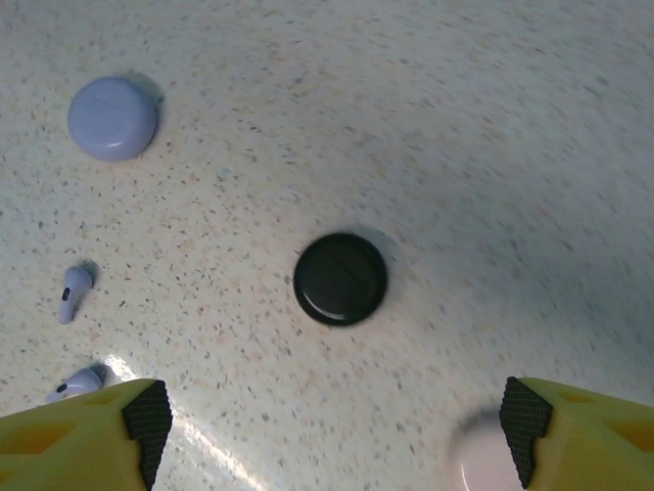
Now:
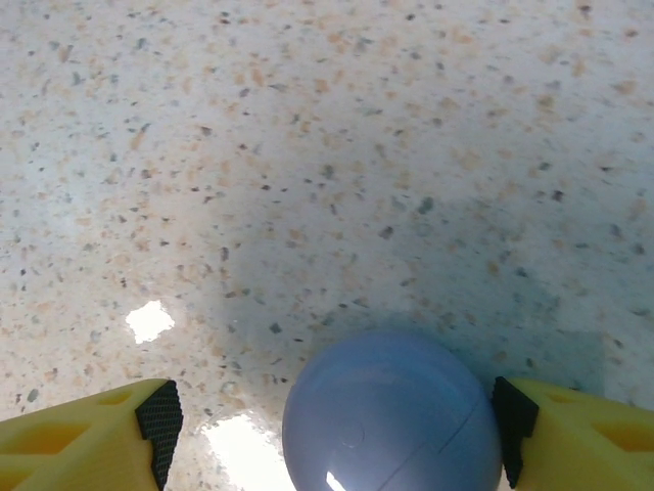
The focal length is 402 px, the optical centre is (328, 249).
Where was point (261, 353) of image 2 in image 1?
[286, 33]
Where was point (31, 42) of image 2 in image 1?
out of view
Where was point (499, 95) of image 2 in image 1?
out of view
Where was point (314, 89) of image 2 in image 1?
out of view
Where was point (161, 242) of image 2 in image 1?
[226, 4]
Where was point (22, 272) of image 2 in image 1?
[145, 42]
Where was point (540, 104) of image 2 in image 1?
out of view
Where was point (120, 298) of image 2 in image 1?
[207, 35]
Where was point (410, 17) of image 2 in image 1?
out of view
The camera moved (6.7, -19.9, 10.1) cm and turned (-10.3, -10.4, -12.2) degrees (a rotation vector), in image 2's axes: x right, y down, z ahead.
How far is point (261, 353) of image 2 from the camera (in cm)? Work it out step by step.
In image 1: (286, 33)
Lens distortion: small
With the camera's turn undone = (286, 33) rotated by (10.3, 10.4, 12.2) degrees = (420, -70)
Shift in y = -70 - 353 = -423 px
Pixels from centre = -70 - 249 = -319 px
Depth = (focal length * move down - pixels from centre * move ahead) / shift = (402 * (-19.9) - (-319) * 10.1) / (-423) = (-7999.8 - (-3221.9)) / (-423) = -4777.9 / (-423) = 11.3 cm
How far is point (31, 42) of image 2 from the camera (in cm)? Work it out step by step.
In image 1: out of view, so can't triangulate
Depth by eye ~ 13.2 cm
